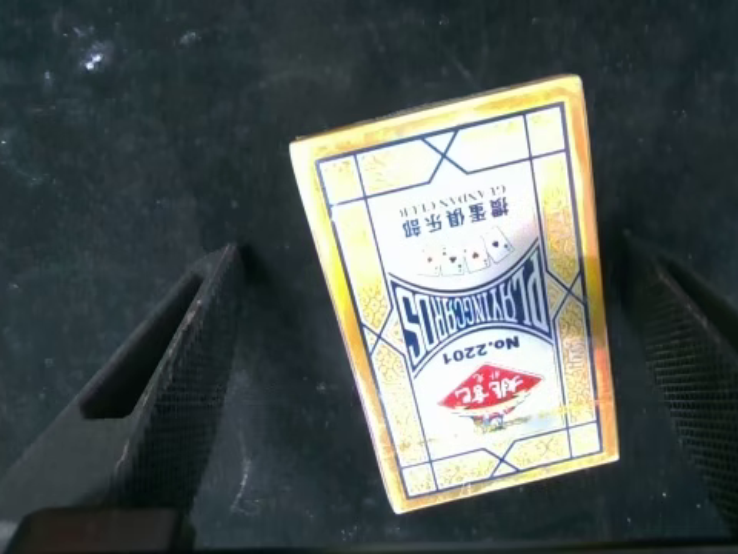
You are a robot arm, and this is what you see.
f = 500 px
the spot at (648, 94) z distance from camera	110 millimeters
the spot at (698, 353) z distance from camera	85 millimeters
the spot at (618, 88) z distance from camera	109 millimeters
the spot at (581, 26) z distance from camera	105 millimeters
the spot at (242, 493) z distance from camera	137 millimeters
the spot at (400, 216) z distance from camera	102 millimeters
